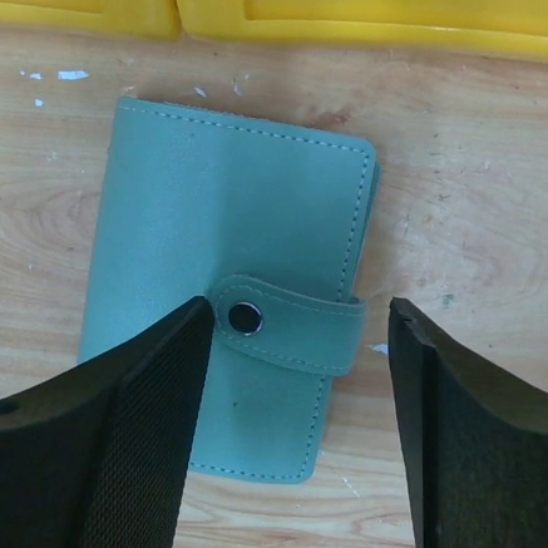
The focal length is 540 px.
Prompt: State whether the fingertips appear to the right or left of the small metal snap in the image. Return JSON.
Response: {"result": "right"}

Prompt: The sage-green card holder @ <238, 193> fixed: must the gripper move left to align with it? Return JSON.
Response: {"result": true}

Prompt: In the image, should the small metal snap move up or down to reach the sage-green card holder @ <238, 193>? Return JSON.
Response: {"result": "up"}

Prompt: Would the fingertips stop short of the sage-green card holder @ <238, 193> with the gripper advancing 3.3 centimeters? Return JSON.
Response: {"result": false}

